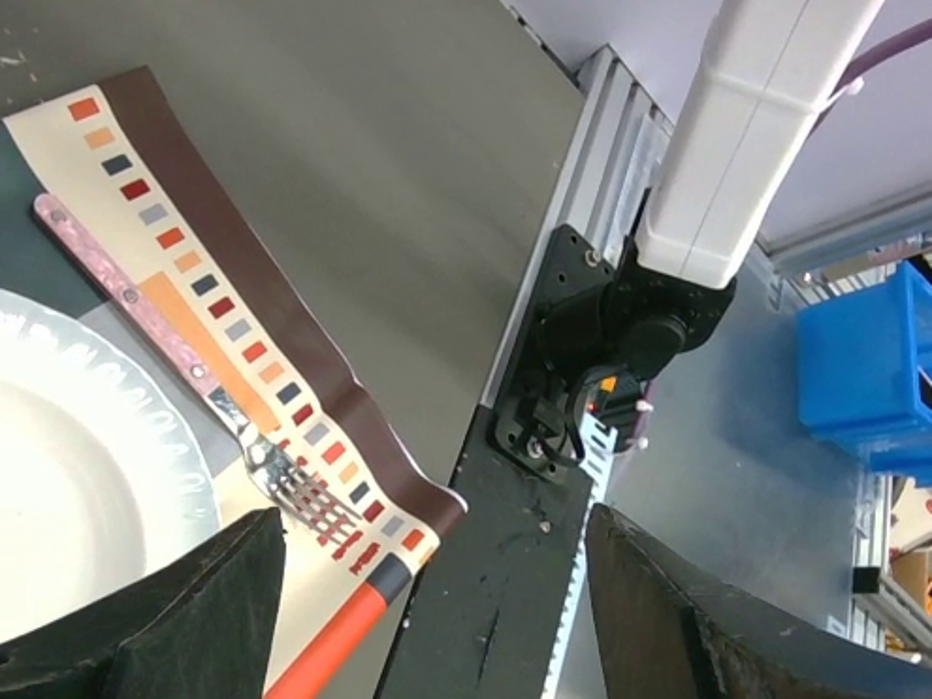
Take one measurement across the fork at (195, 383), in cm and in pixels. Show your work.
Real size ~ 21.8 cm
Edges: (34, 213), (345, 541)
Size in pixels = sqrt((345 - 34)**2 + (541 - 213)**2) = 452 px
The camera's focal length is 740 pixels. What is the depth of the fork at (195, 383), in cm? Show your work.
Depth = focal length * real size / size in pixels = 740 * 21.8 / 452 = 35.7 cm
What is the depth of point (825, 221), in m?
0.733
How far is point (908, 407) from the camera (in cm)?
66.0
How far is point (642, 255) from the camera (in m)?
0.399
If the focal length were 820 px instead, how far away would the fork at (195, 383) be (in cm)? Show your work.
Depth = focal length * real size / size in pixels = 820 * 21.8 / 452 = 39.5 cm
